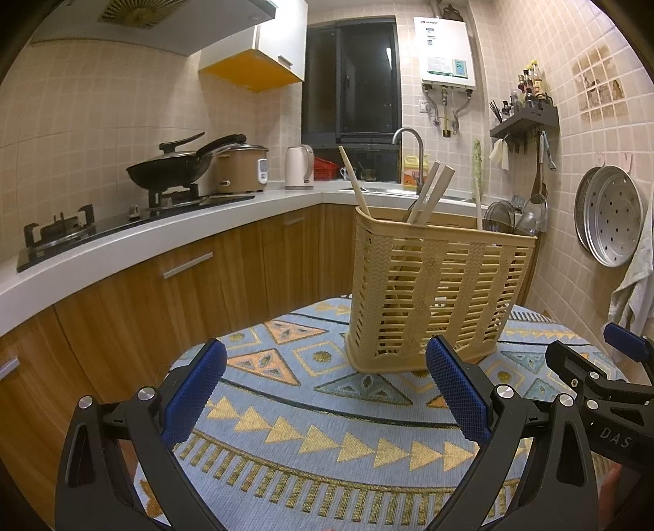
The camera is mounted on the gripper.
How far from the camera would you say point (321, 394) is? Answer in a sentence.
That's 20.2 cm.

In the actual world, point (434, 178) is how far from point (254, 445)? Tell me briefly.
roughly 23.1 cm

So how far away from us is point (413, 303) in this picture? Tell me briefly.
Roughly 20.0 cm from the viewpoint.

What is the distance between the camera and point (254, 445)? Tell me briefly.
Depth: 14.8 cm.

